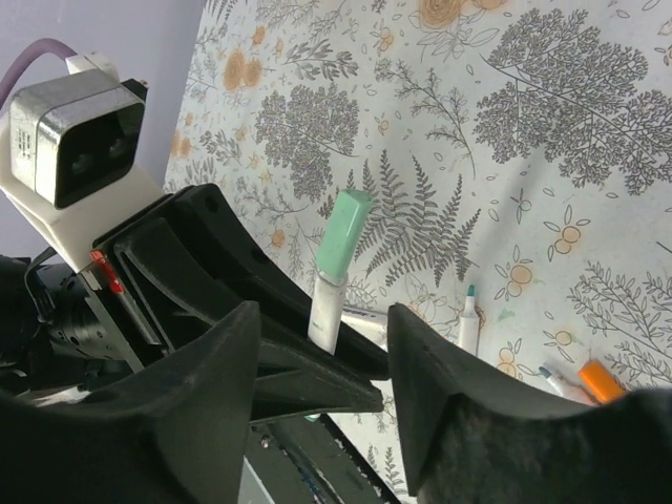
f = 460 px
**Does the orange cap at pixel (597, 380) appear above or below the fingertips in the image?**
below

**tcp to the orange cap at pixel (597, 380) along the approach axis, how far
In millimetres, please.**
20

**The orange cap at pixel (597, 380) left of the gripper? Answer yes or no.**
no

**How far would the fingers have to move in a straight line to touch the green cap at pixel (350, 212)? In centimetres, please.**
3.4

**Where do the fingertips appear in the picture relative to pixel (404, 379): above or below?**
above

